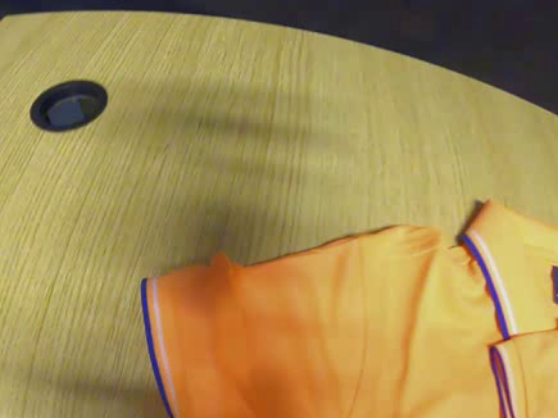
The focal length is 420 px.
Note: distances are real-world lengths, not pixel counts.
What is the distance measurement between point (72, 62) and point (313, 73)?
19.5 cm

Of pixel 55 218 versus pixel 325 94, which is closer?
pixel 55 218

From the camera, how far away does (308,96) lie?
0.302 metres

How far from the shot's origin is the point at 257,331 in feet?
0.634

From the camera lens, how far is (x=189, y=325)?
18.2 cm

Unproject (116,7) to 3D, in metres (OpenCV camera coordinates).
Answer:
(-0.144, -0.233, 0.336)

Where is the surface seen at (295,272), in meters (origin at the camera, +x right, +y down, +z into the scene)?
(0.009, 0.038, 0.214)

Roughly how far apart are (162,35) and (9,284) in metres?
0.263

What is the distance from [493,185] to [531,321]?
119 mm

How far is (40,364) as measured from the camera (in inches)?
6.58

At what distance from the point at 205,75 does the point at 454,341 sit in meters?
0.268

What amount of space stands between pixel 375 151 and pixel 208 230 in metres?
0.135

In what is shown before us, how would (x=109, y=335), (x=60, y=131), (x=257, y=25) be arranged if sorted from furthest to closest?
(x=257, y=25) > (x=60, y=131) > (x=109, y=335)

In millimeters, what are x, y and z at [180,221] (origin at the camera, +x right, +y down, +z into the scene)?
(-55, 7, 227)

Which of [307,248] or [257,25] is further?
[257,25]

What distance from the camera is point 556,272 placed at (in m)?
0.249

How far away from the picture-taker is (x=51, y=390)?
0.530ft

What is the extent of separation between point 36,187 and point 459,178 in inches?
11.35

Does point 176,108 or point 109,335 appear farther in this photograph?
point 176,108

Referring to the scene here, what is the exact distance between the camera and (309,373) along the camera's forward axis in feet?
0.612

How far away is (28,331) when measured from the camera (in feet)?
0.574

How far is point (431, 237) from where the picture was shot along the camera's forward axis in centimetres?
24.3

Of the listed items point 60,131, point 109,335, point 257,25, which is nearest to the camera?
point 109,335
